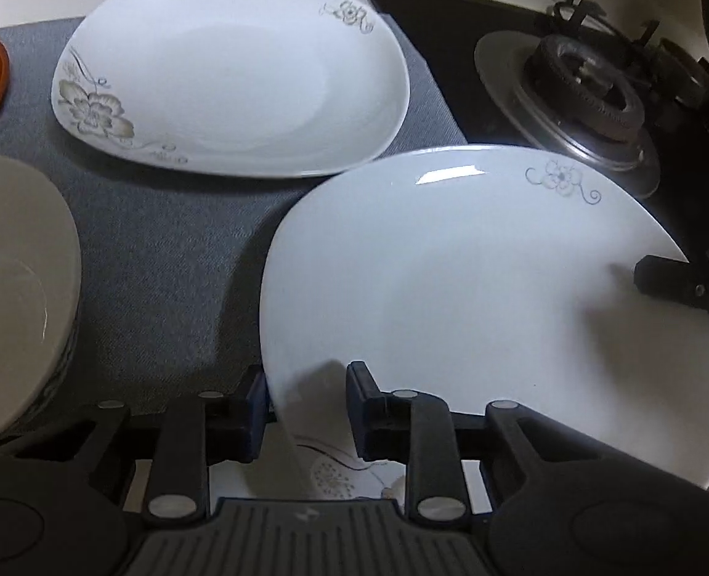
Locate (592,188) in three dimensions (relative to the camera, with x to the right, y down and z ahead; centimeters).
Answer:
(12.0, -4.8, 20.3)

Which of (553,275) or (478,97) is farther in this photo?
(478,97)

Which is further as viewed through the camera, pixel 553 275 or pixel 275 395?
pixel 553 275

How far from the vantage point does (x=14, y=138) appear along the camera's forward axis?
197 millimetres

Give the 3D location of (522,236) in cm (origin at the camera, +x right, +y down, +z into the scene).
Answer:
(8.0, -2.3, 20.7)

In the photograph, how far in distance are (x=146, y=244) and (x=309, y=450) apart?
0.123 meters

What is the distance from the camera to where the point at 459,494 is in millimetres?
67

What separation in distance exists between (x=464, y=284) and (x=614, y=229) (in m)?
0.088

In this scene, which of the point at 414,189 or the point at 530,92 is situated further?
the point at 530,92

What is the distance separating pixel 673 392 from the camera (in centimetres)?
17.2

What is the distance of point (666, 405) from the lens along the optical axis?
0.562 ft

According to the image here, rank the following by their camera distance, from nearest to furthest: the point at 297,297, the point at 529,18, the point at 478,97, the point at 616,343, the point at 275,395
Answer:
1. the point at 275,395
2. the point at 297,297
3. the point at 616,343
4. the point at 478,97
5. the point at 529,18

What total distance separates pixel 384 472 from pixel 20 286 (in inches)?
6.23

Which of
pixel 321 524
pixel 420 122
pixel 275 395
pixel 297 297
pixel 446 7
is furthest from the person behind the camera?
pixel 446 7

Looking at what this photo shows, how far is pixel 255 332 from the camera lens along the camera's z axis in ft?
0.639

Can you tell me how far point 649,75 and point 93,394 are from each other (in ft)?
2.131

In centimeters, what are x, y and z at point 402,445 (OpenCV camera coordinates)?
(1.1, 3.6, 10.1)

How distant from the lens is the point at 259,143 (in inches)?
9.01

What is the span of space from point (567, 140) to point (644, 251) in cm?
14.8

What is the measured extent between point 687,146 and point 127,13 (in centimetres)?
56.3

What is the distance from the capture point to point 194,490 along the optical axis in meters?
0.064

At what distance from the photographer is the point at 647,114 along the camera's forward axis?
0.401 meters

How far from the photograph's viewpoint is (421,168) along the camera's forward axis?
0.636ft
